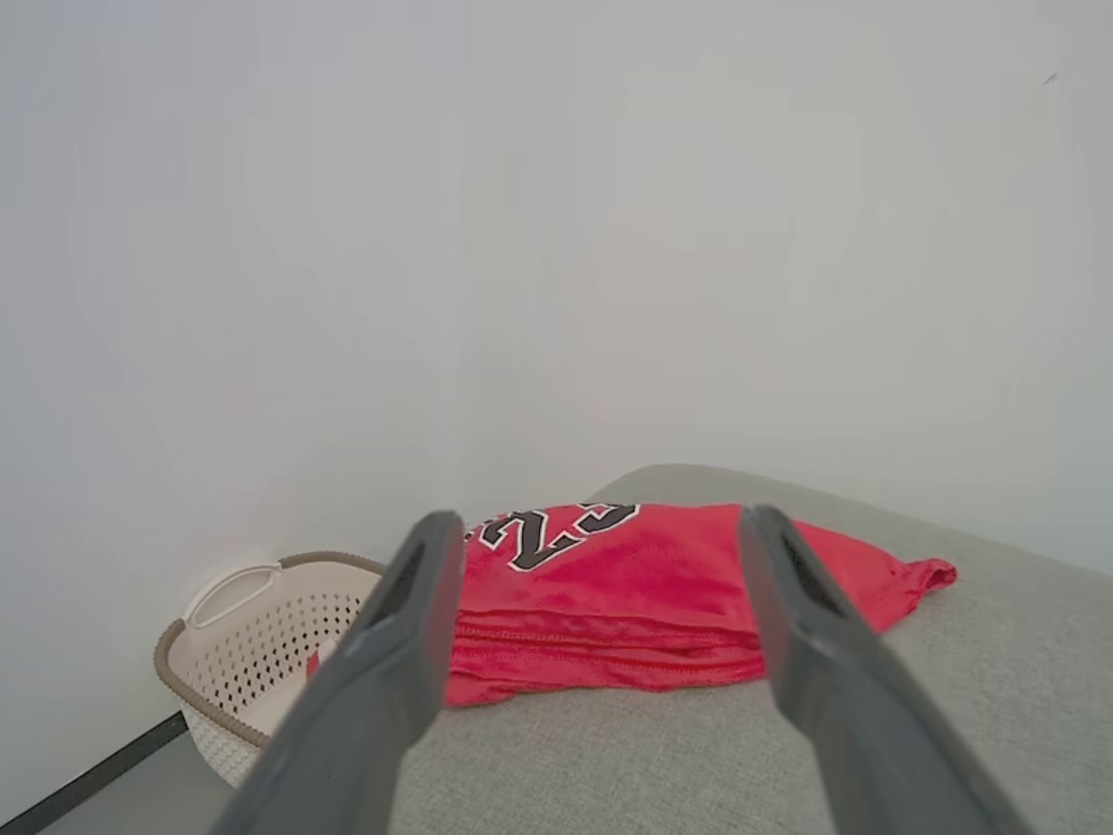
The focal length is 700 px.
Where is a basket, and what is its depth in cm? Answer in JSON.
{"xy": [235, 652], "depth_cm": 70.7}
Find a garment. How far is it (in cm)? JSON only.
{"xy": [604, 603], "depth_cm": 37.4}
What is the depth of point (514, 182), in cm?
82.1
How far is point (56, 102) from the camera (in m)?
0.483
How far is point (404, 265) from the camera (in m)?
0.839
